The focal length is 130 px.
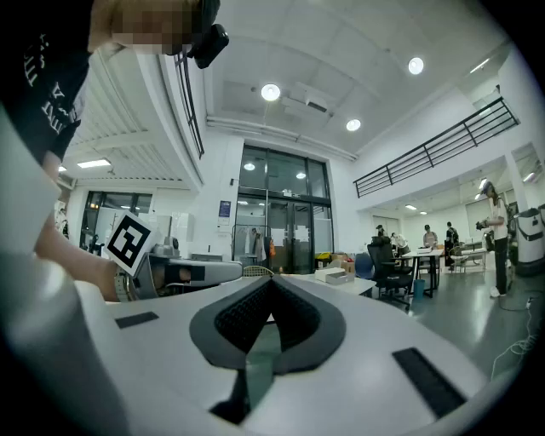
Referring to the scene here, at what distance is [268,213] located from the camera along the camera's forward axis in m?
3.97

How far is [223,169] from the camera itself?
3530 millimetres

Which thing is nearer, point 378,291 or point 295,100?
point 378,291

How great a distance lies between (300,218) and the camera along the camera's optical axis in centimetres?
424.8

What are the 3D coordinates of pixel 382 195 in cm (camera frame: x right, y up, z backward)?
(387.0, 65.9, -374.5)

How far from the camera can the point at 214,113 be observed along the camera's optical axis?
3235 mm

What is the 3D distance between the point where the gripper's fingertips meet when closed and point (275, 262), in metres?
3.87

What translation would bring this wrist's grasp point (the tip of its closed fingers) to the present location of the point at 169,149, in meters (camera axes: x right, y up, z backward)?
(-1.542, 1.022, -1.402)

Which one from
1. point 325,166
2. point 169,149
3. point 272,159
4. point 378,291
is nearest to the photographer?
point 169,149

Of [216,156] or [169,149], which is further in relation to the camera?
[216,156]

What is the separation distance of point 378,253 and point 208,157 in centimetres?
468.4

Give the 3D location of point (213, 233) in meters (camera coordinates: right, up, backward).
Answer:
(-1.525, -0.501, -3.091)

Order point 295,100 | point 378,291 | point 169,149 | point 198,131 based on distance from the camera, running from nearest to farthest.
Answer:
point 169,149 → point 378,291 → point 198,131 → point 295,100

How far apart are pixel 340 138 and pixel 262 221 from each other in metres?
5.11

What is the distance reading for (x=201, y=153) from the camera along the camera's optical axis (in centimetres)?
332.2

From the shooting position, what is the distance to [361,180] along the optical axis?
4.72 m

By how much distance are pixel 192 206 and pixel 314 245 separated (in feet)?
12.74

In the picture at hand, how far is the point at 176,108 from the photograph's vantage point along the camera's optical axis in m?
1.13

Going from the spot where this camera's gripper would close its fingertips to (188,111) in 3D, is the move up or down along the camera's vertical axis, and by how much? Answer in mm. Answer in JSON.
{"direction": "up", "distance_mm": 2080}

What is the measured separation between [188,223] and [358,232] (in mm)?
5601

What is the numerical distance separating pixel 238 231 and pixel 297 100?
14.036ft

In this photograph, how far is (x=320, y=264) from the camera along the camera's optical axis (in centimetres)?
390.5

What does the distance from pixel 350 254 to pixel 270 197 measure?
327.9cm

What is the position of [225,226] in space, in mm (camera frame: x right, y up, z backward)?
(-1246, -312, -3223)

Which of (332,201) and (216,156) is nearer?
(216,156)

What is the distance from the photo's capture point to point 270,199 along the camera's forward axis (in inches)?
160.39

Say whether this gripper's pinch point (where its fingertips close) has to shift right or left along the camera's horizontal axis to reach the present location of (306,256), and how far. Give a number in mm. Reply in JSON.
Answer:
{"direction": "right", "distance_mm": 1076}
